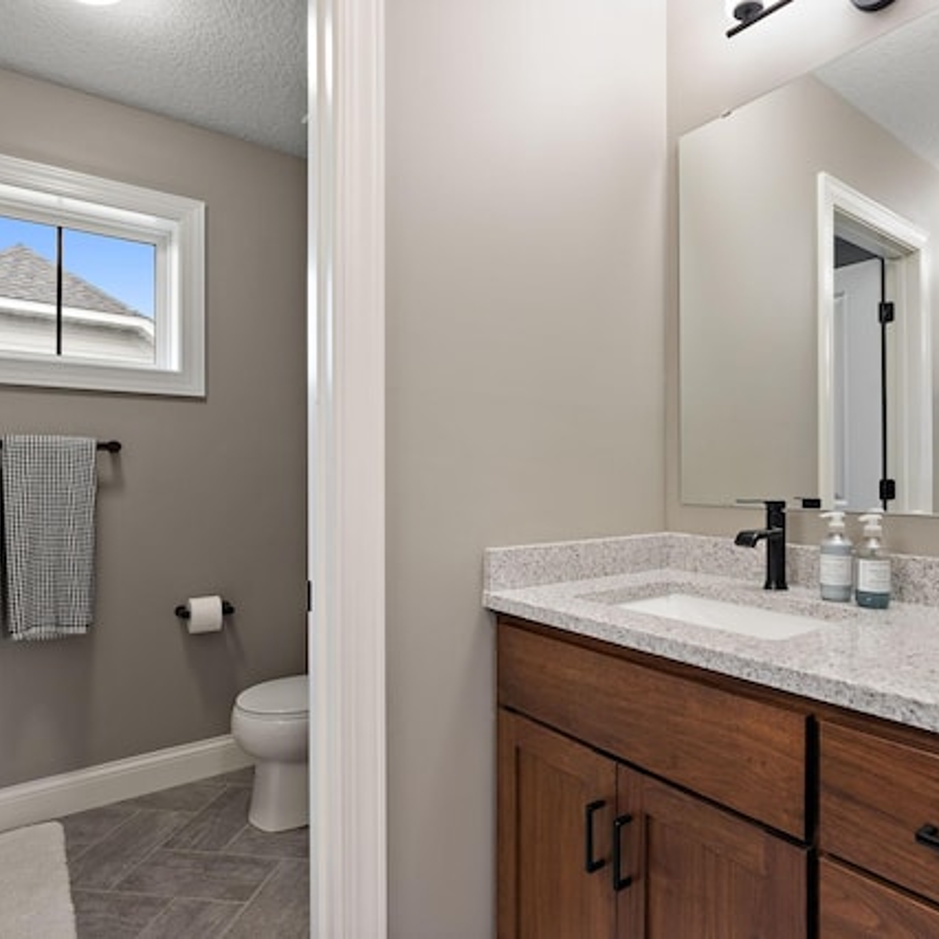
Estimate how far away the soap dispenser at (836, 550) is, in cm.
135.1
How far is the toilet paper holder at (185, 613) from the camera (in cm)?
253.7
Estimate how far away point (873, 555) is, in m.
1.29
